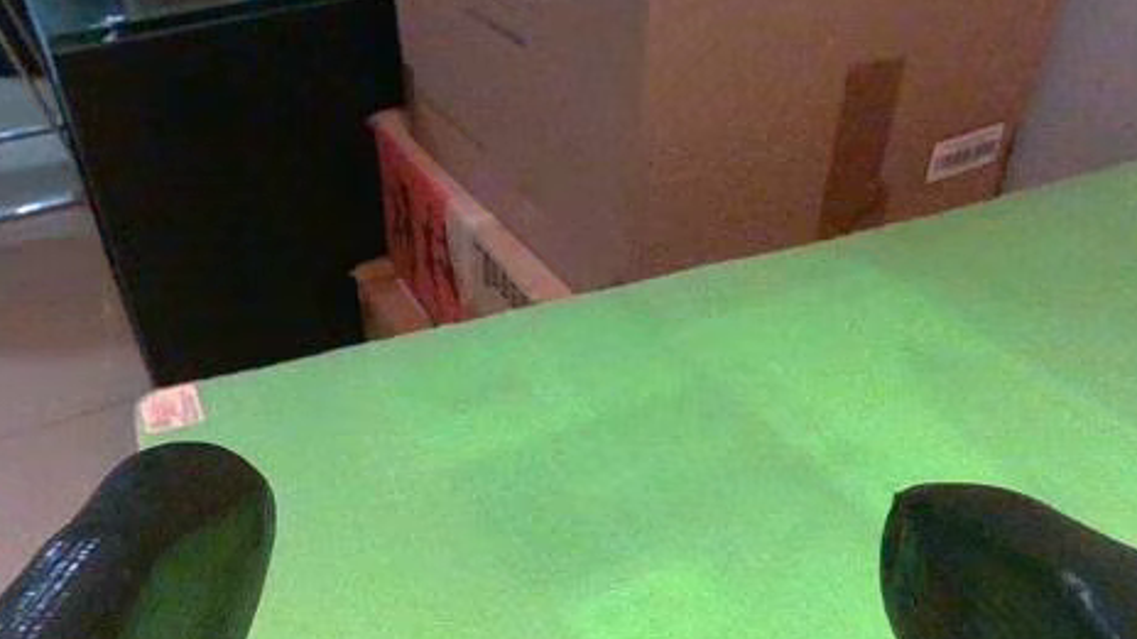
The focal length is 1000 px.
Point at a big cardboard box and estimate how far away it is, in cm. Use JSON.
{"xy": [702, 35], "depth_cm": 48.9}
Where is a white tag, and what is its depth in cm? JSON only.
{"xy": [974, 150], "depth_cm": 63.4}
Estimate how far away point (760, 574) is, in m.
0.314
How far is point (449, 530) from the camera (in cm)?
32.8
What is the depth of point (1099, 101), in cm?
60.5
